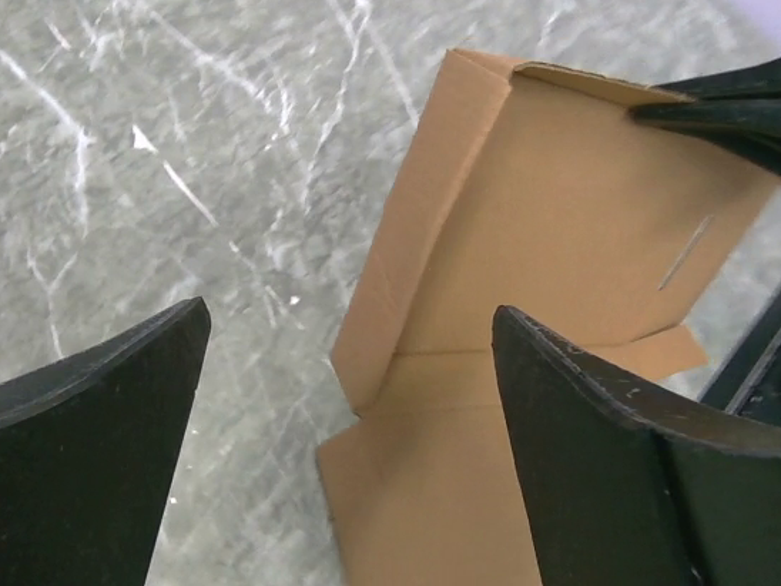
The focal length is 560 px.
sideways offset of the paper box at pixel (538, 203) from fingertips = 76 mm right
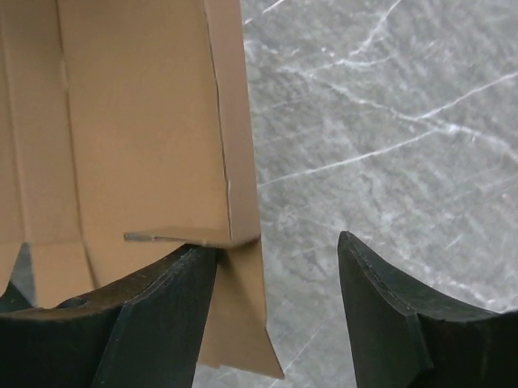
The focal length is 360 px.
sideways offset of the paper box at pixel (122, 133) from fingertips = 81 mm left
